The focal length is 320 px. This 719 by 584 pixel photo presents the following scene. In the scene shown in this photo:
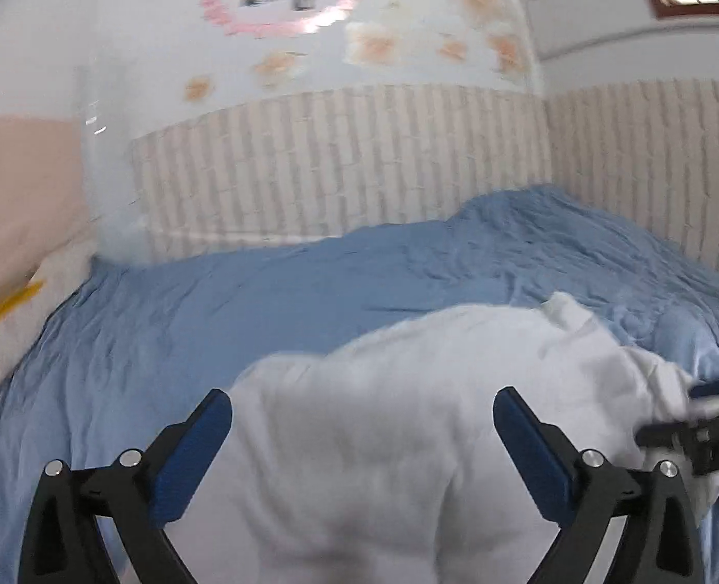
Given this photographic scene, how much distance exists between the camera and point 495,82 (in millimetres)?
1074

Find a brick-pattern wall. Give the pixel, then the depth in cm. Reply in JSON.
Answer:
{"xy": [361, 170], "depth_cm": 115.4}

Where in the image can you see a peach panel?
(5, 191)

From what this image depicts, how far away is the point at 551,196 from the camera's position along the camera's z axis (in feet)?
3.485

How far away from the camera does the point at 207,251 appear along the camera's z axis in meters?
1.157

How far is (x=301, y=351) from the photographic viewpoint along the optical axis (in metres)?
0.480

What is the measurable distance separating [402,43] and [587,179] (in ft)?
3.067

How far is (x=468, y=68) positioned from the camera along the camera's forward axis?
1.042 metres

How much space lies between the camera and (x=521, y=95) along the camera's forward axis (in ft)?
3.632

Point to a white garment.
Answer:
(413, 418)

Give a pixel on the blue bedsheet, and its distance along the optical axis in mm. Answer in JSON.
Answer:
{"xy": [258, 294], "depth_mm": 730}

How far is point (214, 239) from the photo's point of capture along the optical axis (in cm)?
114.6

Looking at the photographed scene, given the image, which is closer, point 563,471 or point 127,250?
point 563,471

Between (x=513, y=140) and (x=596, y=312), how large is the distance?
1051 millimetres

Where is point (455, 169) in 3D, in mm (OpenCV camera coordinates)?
(395, -510, 1202)

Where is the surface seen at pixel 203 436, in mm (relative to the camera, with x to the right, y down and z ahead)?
(-52, 47, 88)

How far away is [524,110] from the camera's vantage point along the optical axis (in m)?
1.134

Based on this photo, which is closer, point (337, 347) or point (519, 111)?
point (337, 347)

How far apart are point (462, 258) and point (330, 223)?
0.585 m

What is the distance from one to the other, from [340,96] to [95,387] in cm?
117.7

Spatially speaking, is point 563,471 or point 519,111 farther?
point 519,111
